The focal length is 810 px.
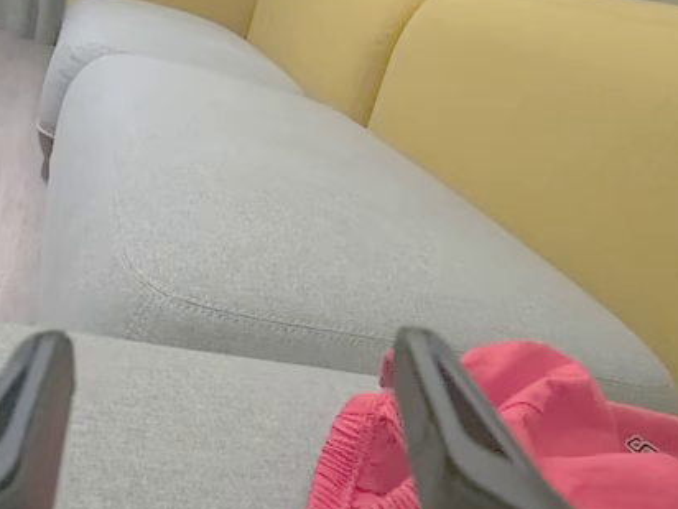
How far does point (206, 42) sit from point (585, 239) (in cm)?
123.1

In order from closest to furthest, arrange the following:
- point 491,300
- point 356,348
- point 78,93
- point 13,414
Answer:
point 13,414 → point 356,348 → point 491,300 → point 78,93

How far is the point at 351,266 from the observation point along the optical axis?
0.697 meters

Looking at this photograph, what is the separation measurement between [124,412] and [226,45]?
179.3cm

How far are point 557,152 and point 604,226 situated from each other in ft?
0.522

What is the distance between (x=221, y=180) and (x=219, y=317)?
0.244 meters

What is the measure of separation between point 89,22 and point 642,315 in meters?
1.454

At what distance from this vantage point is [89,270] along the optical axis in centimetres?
65.4

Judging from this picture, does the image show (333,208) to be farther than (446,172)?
No

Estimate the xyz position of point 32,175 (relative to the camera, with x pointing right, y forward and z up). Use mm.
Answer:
(-670, 1705, 174)

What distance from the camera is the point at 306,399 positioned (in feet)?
1.348

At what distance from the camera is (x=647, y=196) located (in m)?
0.951

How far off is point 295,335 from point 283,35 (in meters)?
1.858

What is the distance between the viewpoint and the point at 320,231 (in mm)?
738

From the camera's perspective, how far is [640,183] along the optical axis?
96.6cm

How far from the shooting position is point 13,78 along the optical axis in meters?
2.547

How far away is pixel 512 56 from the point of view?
50.57 inches

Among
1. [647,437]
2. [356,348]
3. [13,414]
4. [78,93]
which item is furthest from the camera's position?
[78,93]

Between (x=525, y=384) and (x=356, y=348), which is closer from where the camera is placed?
(x=525, y=384)

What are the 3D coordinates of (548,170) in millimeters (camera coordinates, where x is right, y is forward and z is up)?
(274, 1130, 110)

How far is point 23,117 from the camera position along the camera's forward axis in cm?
212.6

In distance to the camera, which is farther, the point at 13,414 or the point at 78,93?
the point at 78,93

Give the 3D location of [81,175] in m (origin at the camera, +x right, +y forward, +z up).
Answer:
(-0.292, 0.892, 0.090)
